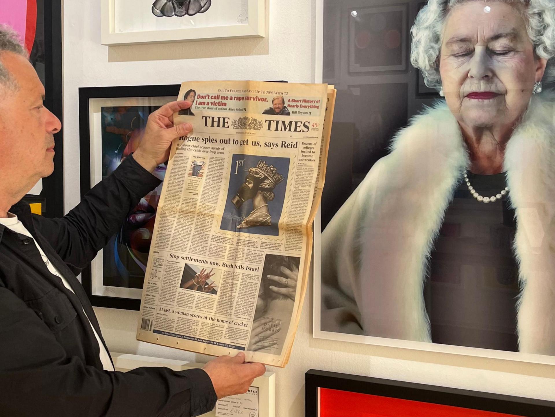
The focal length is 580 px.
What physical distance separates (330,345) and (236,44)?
24.8 inches

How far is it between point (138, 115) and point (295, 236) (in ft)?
1.57

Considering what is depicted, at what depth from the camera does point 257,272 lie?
3.28 feet

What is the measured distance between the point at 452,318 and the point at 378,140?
349 mm

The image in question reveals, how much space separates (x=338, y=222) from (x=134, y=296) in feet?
1.61

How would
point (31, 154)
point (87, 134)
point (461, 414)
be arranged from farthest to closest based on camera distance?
1. point (87, 134)
2. point (461, 414)
3. point (31, 154)

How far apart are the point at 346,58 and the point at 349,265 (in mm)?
388

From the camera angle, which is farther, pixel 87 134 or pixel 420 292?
pixel 87 134

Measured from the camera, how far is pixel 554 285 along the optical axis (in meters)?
0.98

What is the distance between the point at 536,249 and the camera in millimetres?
988

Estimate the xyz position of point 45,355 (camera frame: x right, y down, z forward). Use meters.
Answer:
(-0.30, 0.19, 0.74)

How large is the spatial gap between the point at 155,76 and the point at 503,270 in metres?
0.79

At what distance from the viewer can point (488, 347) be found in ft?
3.37

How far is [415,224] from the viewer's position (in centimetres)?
106

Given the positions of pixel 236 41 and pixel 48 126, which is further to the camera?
pixel 236 41

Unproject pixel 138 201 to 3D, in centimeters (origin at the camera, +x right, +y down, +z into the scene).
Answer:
(-28, -1, 116)

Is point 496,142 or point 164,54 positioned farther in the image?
point 164,54

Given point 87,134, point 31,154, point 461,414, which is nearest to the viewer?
point 31,154

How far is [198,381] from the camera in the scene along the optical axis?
34.0 inches

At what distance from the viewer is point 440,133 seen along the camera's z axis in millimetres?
1036

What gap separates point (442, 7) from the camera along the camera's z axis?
1014 mm

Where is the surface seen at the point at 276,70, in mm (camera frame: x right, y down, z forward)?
(-2, -273, 1141)

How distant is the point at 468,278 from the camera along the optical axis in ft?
3.39
